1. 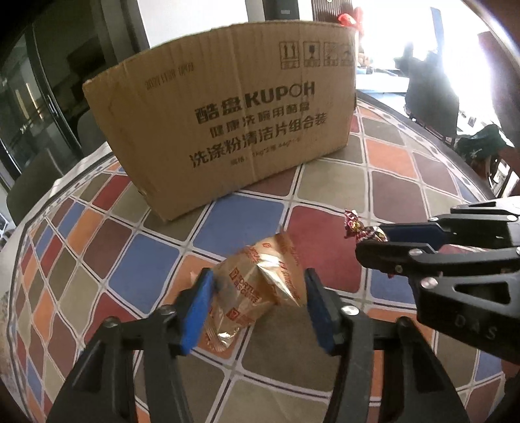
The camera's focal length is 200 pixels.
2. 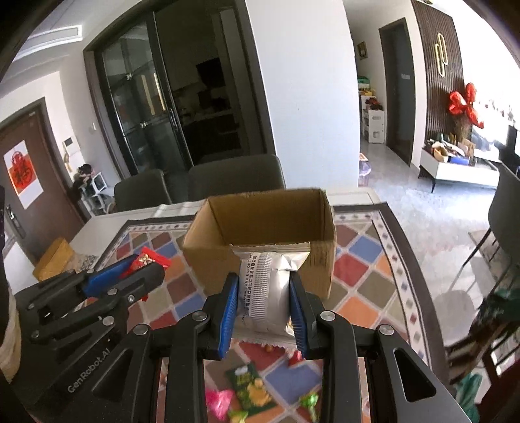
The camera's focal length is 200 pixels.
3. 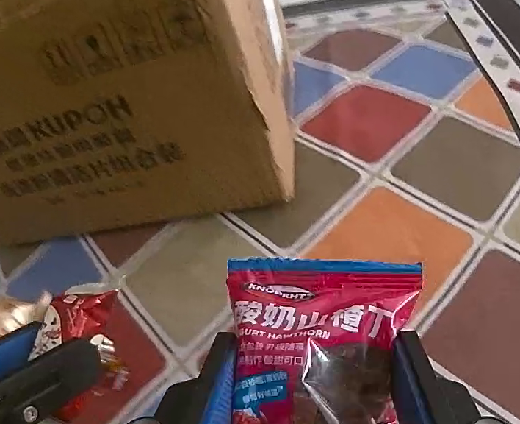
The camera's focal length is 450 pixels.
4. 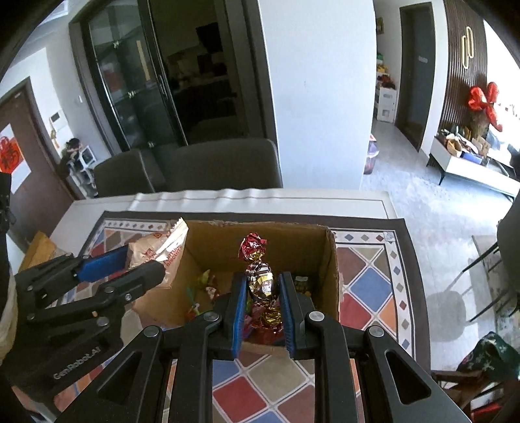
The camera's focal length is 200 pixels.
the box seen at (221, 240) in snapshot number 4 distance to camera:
288mm
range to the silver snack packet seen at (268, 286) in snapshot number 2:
104mm
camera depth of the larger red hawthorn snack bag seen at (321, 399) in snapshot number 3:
102mm
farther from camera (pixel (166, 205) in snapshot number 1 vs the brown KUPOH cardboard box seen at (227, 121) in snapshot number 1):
pixel (166, 205) in snapshot number 1
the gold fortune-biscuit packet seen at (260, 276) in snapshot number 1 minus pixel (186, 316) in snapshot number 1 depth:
32mm
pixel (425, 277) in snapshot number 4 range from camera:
975mm
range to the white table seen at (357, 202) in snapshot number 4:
461mm
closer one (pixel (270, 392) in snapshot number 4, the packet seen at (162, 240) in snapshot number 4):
the packet seen at (162, 240) in snapshot number 4
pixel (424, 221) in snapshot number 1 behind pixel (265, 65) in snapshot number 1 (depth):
39mm
